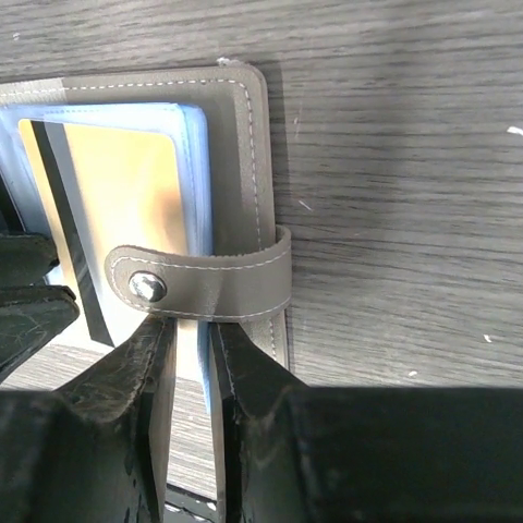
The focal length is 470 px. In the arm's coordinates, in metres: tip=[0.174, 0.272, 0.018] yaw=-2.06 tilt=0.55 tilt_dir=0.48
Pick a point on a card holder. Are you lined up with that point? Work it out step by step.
Card holder: at (226, 89)
Going straight down, the gripper lands at: (191, 316)
Gap right in the image: about 0.009 m
Gap up in the image: about 0.069 m
Image right, in the arm's axes = (cos(yaw), sin(yaw)) = (cos(-2.06), sin(-2.06)) = (-0.470, -0.883)
Image up, in the arm's axes = (-sin(yaw), cos(yaw)) = (0.883, -0.470)
Move = gap right * image right + gap up * image up = 0.009 * (-0.470, -0.883) + 0.069 * (0.883, -0.470) = (0.057, -0.040) m
New position = tip + move = (0.174, 0.272) + (0.057, -0.040) = (0.231, 0.232) m
Distance to move = sqrt(0.057^2 + (-0.040)^2) = 0.070 m
Lined up (within 0.02 m)? 0.070 >= 0.02, so no
